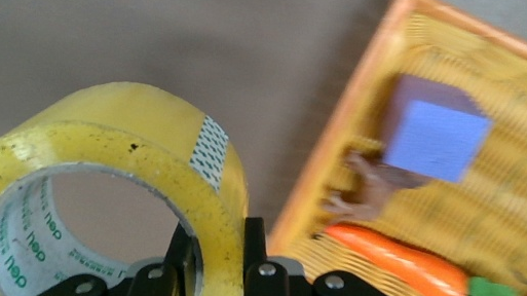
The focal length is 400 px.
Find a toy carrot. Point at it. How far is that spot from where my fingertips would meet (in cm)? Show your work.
Where the fingertips would meet: pixel (221, 237), depth ≈ 16.4 cm
Toy carrot: pixel (401, 261), depth ≈ 39.3 cm
Ahead = object depth − fingertip depth = 39.3 − 16.4 = 22.9 cm
Right of the fingertips ≈ 16.3 cm
Down from the fingertips ≈ 10.8 cm
Straight-line distance = √(ahead² + right² + down²) = √(22.9² + 16.3² + 10.8²) = 30.1 cm
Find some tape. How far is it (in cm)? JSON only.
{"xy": [103, 184], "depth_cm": 46.2}
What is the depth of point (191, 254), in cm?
13.9
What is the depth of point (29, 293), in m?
0.15
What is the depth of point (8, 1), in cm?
42.7
